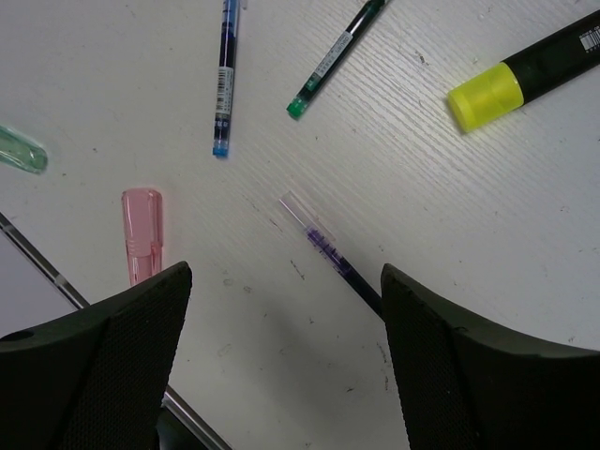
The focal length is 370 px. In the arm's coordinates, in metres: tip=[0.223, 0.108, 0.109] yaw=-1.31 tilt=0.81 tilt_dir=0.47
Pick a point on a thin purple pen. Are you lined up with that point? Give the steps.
Thin purple pen: pixel (332, 258)
Going straight down, the gripper lands at: (322, 241)
Offset right in the image ≈ 0.006 m
Offset up in the image ≈ -0.011 m
Image right, in the arm's axes = (cos(yaw), sin(yaw)) = (cos(-1.31), sin(-1.31)) = (0.258, -0.966)
Image up, in the arm's axes = (-sin(yaw), cos(yaw)) = (0.966, 0.258)
Move = offset right × image right + offset up × image up = 0.006 × (0.258, -0.966) + (-0.011) × (0.966, 0.258) = (-0.009, -0.009) m
Goal = tip + move = (0.223, 0.108) + (-0.009, -0.009) = (0.214, 0.099) m
Length of the move = √((-0.009)² + (-0.009)²) = 0.013 m
Lined up (within 0.02 m)? 0.013 < 0.02, so yes
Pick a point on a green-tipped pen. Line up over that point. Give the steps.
Green-tipped pen: pixel (332, 58)
Going straight down, the gripper lands at: (322, 241)
Offset right in the image ≈ 0.006 m
Offset up in the image ≈ 0.114 m
Image right, in the arm's axes = (cos(yaw), sin(yaw)) = (cos(-1.31), sin(-1.31)) = (0.258, -0.966)
Image up, in the arm's axes = (-sin(yaw), cos(yaw)) = (0.966, 0.258)
Move = offset right × image right + offset up × image up = 0.006 × (0.258, -0.966) + 0.114 × (0.966, 0.258) = (0.112, 0.024) m
Goal = tip + move = (0.223, 0.108) + (0.112, 0.024) = (0.335, 0.132) m
Length of the move = √(0.112² + 0.024²) = 0.115 m
Lined up already (within 0.02 m)? 0.115 ≥ 0.02, so no
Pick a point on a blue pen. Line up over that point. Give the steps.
Blue pen: pixel (225, 75)
Going straight down, the gripper lands at: (322, 241)
Offset right in the image ≈ -0.064 m
Offset up in the image ≈ 0.108 m
Image right, in the arm's axes = (cos(yaw), sin(yaw)) = (cos(-1.31), sin(-1.31)) = (0.258, -0.966)
Image up, in the arm's axes = (-sin(yaw), cos(yaw)) = (0.966, 0.258)
Move = offset right × image right + offset up × image up = -0.064 × (0.258, -0.966) + 0.108 × (0.966, 0.258) = (0.088, 0.090) m
Goal = tip + move = (0.223, 0.108) + (0.088, 0.090) = (0.311, 0.198) m
Length of the move = √(0.088² + 0.090²) = 0.126 m
Lined up already (within 0.02 m)? 0.126 ≥ 0.02, so no
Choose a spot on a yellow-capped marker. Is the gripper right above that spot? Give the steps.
Yellow-capped marker: pixel (524, 81)
Going straight down, the gripper lands at: (322, 241)
Offset right in the image ≈ 0.112 m
Offset up in the image ≈ 0.092 m
Image right, in the arm's axes = (cos(yaw), sin(yaw)) = (cos(-1.31), sin(-1.31)) = (0.258, -0.966)
Image up, in the arm's axes = (-sin(yaw), cos(yaw)) = (0.966, 0.258)
Move = offset right × image right + offset up × image up = 0.112 × (0.258, -0.966) + 0.092 × (0.966, 0.258) = (0.118, -0.084) m
Goal = tip + move = (0.223, 0.108) + (0.118, -0.084) = (0.341, 0.024) m
Length of the move = √(0.118² + (-0.084)²) = 0.145 m
Lined up (within 0.02 m)? 0.145 ≥ 0.02, so no
